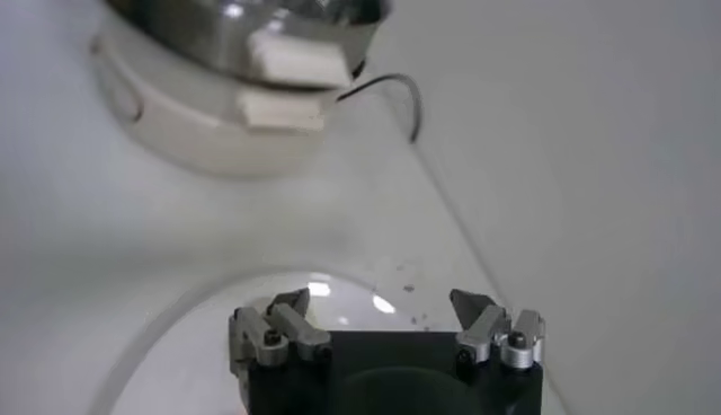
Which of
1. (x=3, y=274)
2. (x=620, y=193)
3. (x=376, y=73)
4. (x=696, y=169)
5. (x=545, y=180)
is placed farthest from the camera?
(x=376, y=73)

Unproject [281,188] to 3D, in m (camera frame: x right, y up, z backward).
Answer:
(-0.098, 0.024, -0.432)

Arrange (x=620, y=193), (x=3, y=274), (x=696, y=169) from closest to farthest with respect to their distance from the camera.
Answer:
(x=3, y=274) < (x=696, y=169) < (x=620, y=193)

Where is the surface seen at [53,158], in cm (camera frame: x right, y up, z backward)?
(-29.5, 4.8, -34.6)

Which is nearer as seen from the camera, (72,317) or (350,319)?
(72,317)

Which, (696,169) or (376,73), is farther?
(376,73)

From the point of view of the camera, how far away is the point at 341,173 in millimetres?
483

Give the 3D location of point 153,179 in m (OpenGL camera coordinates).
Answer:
(-0.216, 0.030, -0.375)

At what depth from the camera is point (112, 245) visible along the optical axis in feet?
1.074

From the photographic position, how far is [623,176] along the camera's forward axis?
40.5cm

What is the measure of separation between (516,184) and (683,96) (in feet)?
0.679

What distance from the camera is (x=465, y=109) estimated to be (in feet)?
1.889

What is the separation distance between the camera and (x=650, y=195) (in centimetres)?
38.3

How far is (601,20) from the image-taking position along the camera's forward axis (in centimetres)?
42.0

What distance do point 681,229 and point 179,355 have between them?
1.557 feet

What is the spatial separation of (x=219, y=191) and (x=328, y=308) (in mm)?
172

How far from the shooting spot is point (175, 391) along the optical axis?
28.1cm

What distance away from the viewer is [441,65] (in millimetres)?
591

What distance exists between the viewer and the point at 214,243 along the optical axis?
366 millimetres

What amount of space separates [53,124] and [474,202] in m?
0.521

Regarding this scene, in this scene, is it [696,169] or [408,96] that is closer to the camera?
[696,169]

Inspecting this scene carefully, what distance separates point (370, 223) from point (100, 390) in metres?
0.299

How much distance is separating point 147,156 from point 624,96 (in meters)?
0.520
